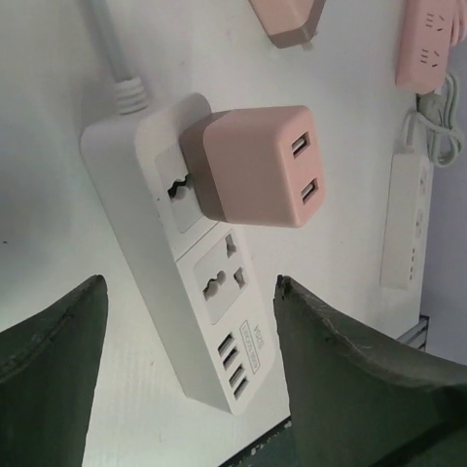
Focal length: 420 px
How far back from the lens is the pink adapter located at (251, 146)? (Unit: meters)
0.141 meters
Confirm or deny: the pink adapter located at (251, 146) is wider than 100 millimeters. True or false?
False
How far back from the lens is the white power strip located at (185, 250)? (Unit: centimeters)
17.1 centimeters
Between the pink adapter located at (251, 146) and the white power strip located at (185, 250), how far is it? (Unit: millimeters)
53 millimeters
